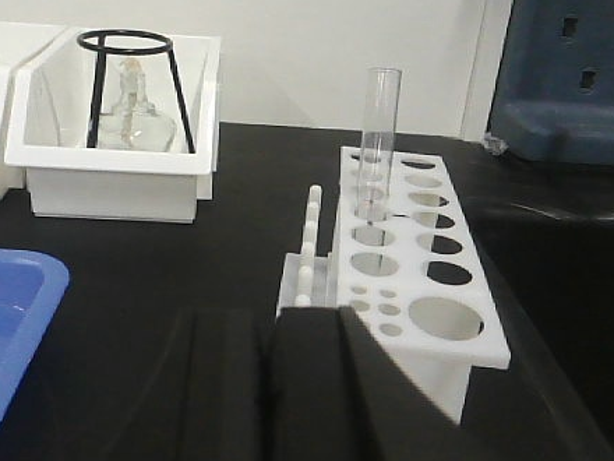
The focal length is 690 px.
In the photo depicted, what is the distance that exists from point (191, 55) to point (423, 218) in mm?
404

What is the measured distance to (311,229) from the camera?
0.432 meters

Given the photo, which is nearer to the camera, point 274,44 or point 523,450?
point 523,450

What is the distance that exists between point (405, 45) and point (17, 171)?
44.9 centimetres

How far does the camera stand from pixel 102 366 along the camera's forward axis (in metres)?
0.398

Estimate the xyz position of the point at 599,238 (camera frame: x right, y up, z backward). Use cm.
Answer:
(27.1, -0.6, -66.8)

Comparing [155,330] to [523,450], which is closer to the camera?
[523,450]

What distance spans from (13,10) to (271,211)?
1.308ft

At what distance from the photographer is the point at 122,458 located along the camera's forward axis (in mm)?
79

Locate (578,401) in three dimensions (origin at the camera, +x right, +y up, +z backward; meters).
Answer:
(0.155, -0.097, -0.418)

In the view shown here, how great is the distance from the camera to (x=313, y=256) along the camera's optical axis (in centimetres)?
40.7

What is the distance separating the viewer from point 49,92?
1.882 feet

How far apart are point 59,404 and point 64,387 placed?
13 millimetres

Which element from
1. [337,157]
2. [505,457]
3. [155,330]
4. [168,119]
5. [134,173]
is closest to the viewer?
[505,457]

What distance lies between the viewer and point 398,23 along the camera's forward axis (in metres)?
0.777

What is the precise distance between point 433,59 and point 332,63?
0.382 feet

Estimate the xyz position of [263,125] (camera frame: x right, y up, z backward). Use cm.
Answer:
(-5.2, 12.6, -82.0)

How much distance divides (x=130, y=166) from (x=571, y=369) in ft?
1.584

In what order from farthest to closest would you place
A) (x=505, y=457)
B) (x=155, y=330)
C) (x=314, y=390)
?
(x=155, y=330) → (x=505, y=457) → (x=314, y=390)

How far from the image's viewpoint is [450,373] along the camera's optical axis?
29.6cm

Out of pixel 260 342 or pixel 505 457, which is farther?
pixel 505 457

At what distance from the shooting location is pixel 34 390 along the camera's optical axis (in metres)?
0.376

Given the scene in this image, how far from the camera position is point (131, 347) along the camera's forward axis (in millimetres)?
416
